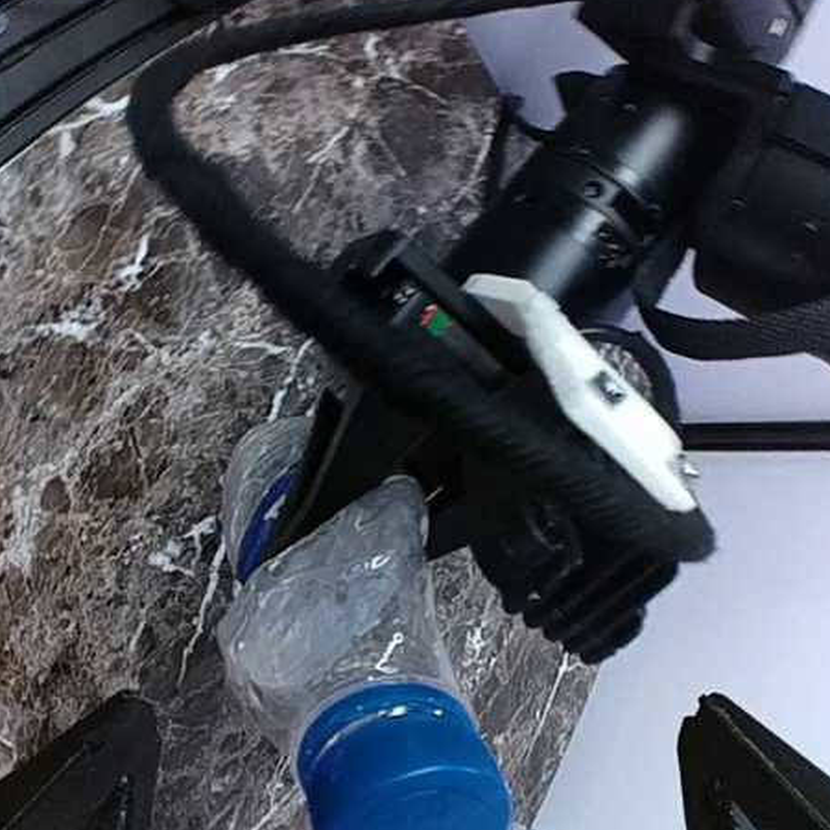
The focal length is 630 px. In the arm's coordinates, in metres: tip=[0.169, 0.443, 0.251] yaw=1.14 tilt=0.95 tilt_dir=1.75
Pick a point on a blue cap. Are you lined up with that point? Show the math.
Blue cap: at (397, 771)
Spot straight below the gripper: (421, 739)
Error right in the image: about -0.013 m
Error up in the image: about 0.003 m
Image right, in the arm's axes = (cos(yaw), sin(yaw)) = (cos(1.14), sin(1.14)) = (0.418, 0.909)
Image up, in the arm's axes = (-sin(yaw), cos(yaw)) = (-0.909, 0.418)
Move = error right * image right + error up * image up = -0.013 * (0.418, 0.909) + 0.003 * (-0.909, 0.418) = (-0.008, -0.011) m
New position = tip + move = (0.169, 0.443) + (-0.008, -0.011) = (0.161, 0.432) m
Distance to move = sqrt((-0.008)^2 + (-0.011)^2) = 0.014 m
Lined up (within 0.02 m)? 0.014 < 0.02, so yes
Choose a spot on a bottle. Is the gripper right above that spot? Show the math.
Bottle: at (360, 569)
Spot straight below the gripper: (421, 739)
Error right in the image: about 0.024 m (measured in the arm's xy plane; from this camera angle, the point appears left of the landing spot)
Error up in the image: about 0.021 m
Image right, in the arm's axes = (cos(yaw), sin(yaw)) = (cos(1.14), sin(1.14)) = (0.418, 0.909)
Image up, in the arm's axes = (-sin(yaw), cos(yaw)) = (-0.909, 0.418)
Move = error right * image right + error up * image up = 0.024 * (0.418, 0.909) + 0.021 * (-0.909, 0.418) = (-0.009, 0.031) m
New position = tip + move = (0.169, 0.443) + (-0.009, 0.031) = (0.160, 0.474) m
Distance to move = sqrt((-0.009)^2 + 0.031^2) = 0.032 m
Lined up (within 0.02 m)? 0.032 >= 0.02, so no
